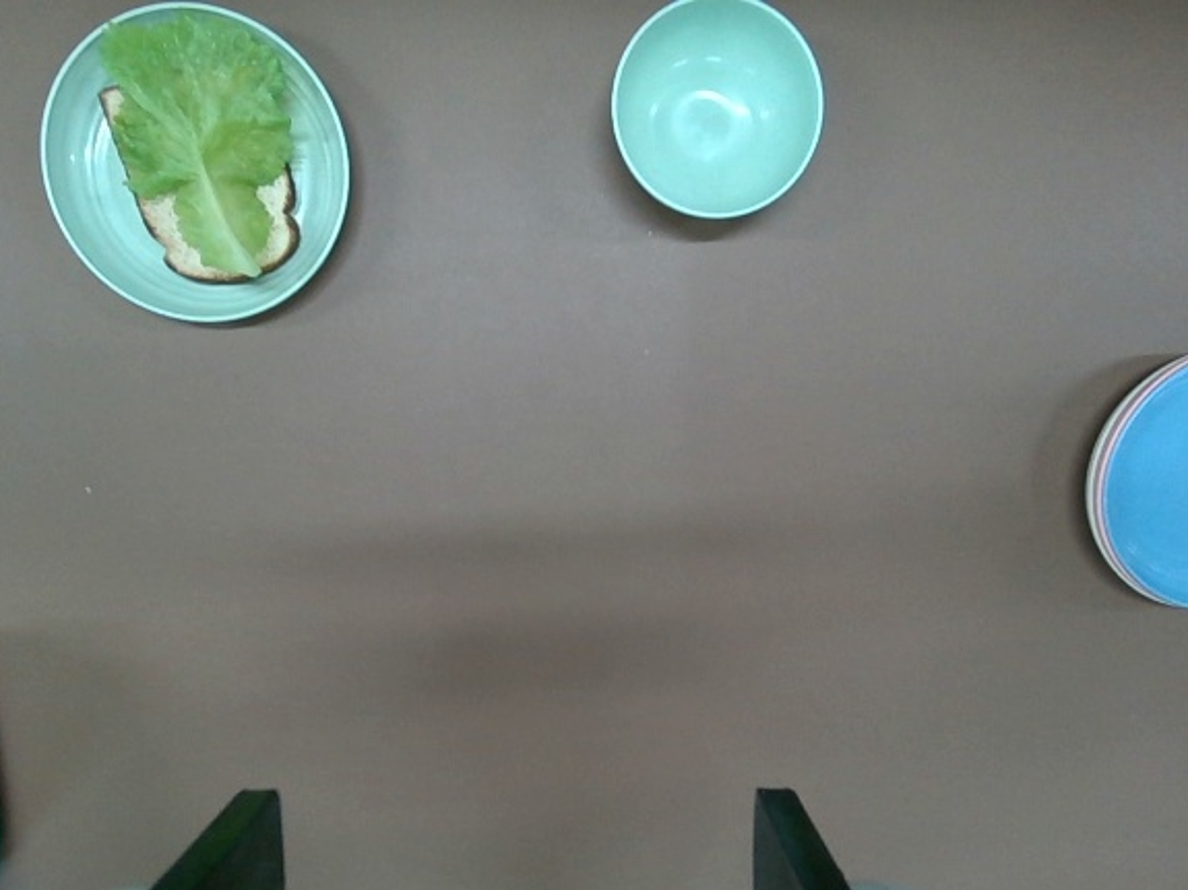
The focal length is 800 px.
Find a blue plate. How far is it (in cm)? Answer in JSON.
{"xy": [1164, 486], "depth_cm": 60.2}
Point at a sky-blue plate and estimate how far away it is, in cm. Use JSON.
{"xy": [94, 205], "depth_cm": 54.0}
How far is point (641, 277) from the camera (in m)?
0.571
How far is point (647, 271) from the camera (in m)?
0.570
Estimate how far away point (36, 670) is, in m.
0.607
